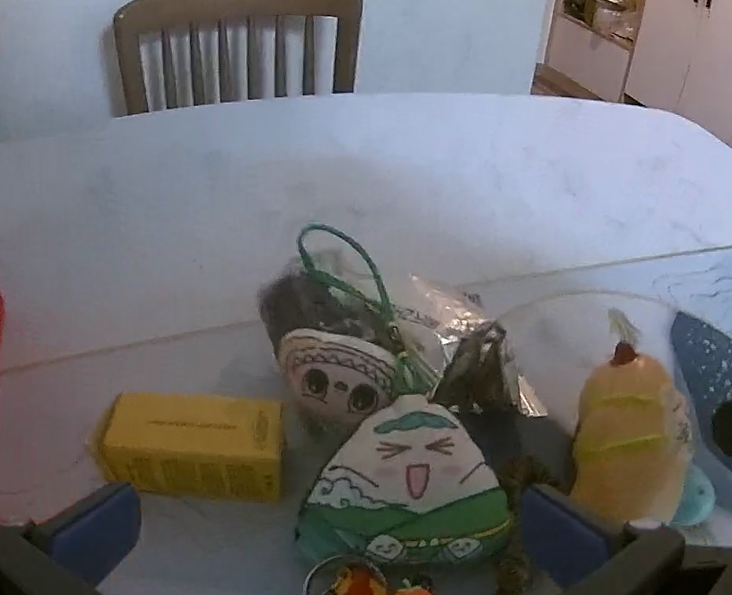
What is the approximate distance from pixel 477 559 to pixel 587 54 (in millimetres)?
2972

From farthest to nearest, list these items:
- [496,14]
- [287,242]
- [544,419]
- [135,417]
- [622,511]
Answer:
[496,14] > [287,242] > [544,419] > [135,417] > [622,511]

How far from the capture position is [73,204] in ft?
1.26

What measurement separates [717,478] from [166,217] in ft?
1.20

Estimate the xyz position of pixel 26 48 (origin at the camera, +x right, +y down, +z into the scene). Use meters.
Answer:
(-0.636, -0.495, 0.915)

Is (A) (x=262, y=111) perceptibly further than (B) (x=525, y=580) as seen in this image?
Yes

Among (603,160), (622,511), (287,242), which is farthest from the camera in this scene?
(603,160)

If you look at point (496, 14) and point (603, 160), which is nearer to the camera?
point (603, 160)

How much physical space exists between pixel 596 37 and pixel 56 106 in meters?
2.48

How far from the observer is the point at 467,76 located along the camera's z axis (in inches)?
51.98

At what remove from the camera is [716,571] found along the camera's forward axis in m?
0.07

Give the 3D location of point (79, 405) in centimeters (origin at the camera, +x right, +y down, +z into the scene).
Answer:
(-13.6, 5.0, 25.3)

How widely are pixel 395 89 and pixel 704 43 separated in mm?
1580

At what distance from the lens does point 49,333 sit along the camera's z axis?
0.940 feet

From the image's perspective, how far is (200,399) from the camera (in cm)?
22.4

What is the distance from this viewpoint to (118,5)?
37.11 inches

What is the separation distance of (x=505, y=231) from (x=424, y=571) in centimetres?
25.4

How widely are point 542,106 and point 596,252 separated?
0.27 m

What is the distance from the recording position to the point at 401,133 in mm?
493

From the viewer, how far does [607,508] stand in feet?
0.64

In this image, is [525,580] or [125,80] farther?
[125,80]

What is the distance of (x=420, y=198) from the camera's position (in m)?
0.41

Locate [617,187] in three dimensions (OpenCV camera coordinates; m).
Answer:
(0.216, -0.097, 0.467)
